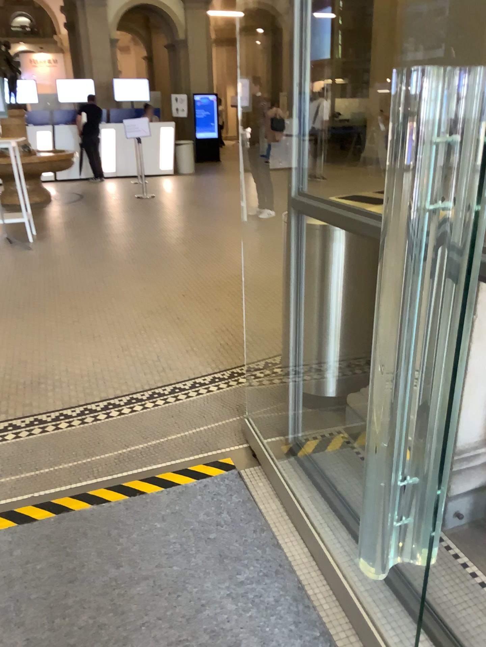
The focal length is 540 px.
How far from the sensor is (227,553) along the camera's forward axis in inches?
74.9

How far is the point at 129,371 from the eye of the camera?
3256 mm

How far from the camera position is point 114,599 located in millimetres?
1738

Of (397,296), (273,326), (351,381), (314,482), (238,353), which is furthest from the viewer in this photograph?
(273,326)

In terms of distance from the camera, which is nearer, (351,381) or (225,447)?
(225,447)

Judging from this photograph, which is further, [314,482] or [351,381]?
[351,381]

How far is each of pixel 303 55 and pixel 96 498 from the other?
189 cm

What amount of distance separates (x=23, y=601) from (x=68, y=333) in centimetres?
228

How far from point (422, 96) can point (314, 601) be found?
4.90ft

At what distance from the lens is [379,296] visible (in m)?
1.13

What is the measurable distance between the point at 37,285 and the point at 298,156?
11.3 ft

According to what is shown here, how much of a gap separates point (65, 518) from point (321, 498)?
101 cm

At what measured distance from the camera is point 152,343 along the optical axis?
11.9 feet

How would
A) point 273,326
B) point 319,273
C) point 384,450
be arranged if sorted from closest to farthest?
point 384,450 → point 319,273 → point 273,326

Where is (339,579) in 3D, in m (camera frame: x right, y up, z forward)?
(0.31, -0.83, 1.73)

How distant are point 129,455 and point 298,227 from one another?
1286 millimetres

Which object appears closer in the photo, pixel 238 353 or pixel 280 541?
pixel 280 541

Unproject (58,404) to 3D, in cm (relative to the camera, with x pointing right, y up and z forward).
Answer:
(-100, -45, 289)

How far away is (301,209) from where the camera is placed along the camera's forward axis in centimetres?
200

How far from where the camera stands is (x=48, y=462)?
2426mm

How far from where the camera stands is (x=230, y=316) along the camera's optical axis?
4070 millimetres

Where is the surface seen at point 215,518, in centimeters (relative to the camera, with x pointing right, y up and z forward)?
(-11, -76, 207)

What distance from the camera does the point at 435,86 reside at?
976mm
